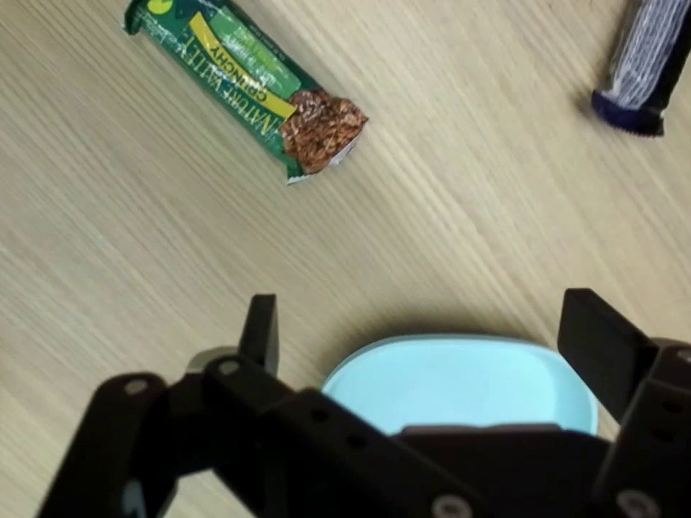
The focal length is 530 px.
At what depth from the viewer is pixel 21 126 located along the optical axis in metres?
0.28

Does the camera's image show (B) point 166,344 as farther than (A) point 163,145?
Yes

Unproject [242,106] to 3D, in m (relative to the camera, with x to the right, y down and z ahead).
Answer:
(-0.053, -0.078, 0.268)

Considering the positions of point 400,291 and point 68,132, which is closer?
point 68,132

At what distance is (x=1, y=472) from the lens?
35.3 cm

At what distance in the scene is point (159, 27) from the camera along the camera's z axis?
0.25 metres

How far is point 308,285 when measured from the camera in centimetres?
32.8

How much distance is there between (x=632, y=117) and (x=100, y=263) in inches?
12.42

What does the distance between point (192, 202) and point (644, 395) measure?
25.8cm

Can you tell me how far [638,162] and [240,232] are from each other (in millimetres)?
240

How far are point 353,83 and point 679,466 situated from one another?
0.824ft

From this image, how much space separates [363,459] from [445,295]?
26.5 centimetres

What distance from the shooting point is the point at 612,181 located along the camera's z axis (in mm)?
324

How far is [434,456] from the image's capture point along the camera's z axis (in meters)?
0.09

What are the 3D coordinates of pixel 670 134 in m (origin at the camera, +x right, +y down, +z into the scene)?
(0.189, -0.073, 0.318)

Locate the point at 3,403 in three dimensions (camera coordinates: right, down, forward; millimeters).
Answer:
(-225, 95, 337)

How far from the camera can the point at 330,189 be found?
310 mm

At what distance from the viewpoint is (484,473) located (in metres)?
0.09

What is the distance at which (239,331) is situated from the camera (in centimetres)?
33.5

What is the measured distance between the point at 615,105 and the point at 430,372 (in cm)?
19.3

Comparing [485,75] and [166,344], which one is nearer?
[485,75]
